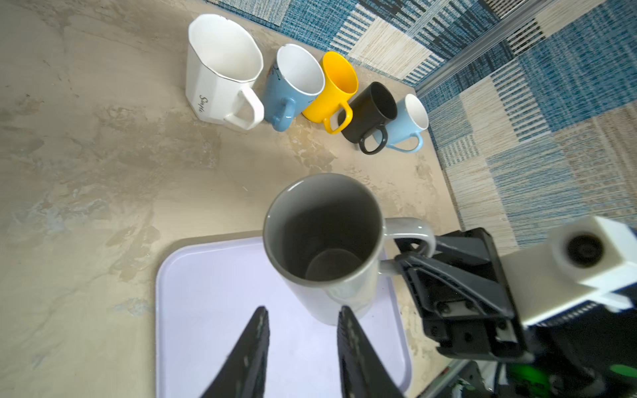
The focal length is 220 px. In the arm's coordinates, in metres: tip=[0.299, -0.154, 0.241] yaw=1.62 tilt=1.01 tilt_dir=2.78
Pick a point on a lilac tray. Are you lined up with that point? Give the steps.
Lilac tray: at (217, 279)
Spot straight below the gripper: (209, 307)
Gap right in the picture ≈ 0.004 m
Gap up in the picture ≈ 0.029 m
Picture right, in the arm's axes = (cos(yaw), sin(yaw)) = (cos(1.62), sin(1.62)) = (-0.049, 0.999)
Picture up, in the arm's axes = (-sin(yaw), cos(yaw)) = (-0.999, -0.049)
Move = gap right × picture right + gap up × picture up = 0.004 × (-0.049, 0.999) + 0.029 × (-0.999, -0.049) = (-0.029, 0.003) m
Target = tip + move = (0.299, -0.154) + (-0.029, 0.003) = (0.270, -0.151) m
Distance to move = √((-0.029)² + 0.003²) = 0.029 m
Lined up (within 0.02 m)? 0.029 ≥ 0.02, so no
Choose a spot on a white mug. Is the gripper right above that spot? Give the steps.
White mug: at (224, 65)
Spot straight below the gripper: (209, 307)
Gap right in the picture ≈ -0.040 m, ignoring height (the point only appears right of the landing spot because of the viewpoint)
Gap up in the picture ≈ 0.274 m
Picture right, in the arm's axes = (cos(yaw), sin(yaw)) = (cos(1.62), sin(1.62)) = (-0.049, 0.999)
Picture up, in the arm's axes = (-sin(yaw), cos(yaw)) = (-0.999, -0.049)
Move = gap right × picture right + gap up × picture up = -0.040 × (-0.049, 0.999) + 0.274 × (-0.999, -0.049) = (-0.272, -0.053) m
Target = tip + move = (0.299, -0.154) + (-0.272, -0.053) = (0.027, -0.207) m
Distance to move = √((-0.272)² + (-0.053)²) = 0.277 m
Lined up (within 0.02 m)? 0.277 ≥ 0.02, so no
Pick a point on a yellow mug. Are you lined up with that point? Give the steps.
Yellow mug: at (319, 108)
Spot straight below the gripper: (209, 307)
Gap right in the picture ≈ 0.127 m
Gap up in the picture ≈ 0.301 m
Picture right, in the arm's axes = (cos(yaw), sin(yaw)) = (cos(1.62), sin(1.62)) = (-0.049, 0.999)
Picture up, in the arm's axes = (-sin(yaw), cos(yaw)) = (-0.999, -0.049)
Move = gap right × picture right + gap up × picture up = 0.127 × (-0.049, 0.999) + 0.301 × (-0.999, -0.049) = (-0.307, 0.112) m
Target = tip + move = (0.299, -0.154) + (-0.307, 0.112) = (-0.008, -0.042) m
Distance to move = √((-0.307)² + 0.112²) = 0.327 m
Lined up (within 0.02 m)? 0.327 ≥ 0.02, so no
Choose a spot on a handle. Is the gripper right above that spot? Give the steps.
Handle: at (246, 125)
Spot straight below the gripper: (209, 307)
Gap right in the picture ≈ -0.001 m
Gap up in the picture ≈ 0.201 m
Picture right, in the arm's axes = (cos(yaw), sin(yaw)) = (cos(1.62), sin(1.62)) = (-0.049, 0.999)
Picture up, in the arm's axes = (-sin(yaw), cos(yaw)) = (-0.999, -0.049)
Move = gap right × picture right + gap up × picture up = -0.001 × (-0.049, 0.999) + 0.201 × (-0.999, -0.049) = (-0.201, -0.011) m
Target = tip + move = (0.299, -0.154) + (-0.201, -0.011) = (0.098, -0.165) m
Distance to move = √((-0.201)² + (-0.011)²) = 0.201 m
Lined up (within 0.02 m)? 0.201 ≥ 0.02, so no
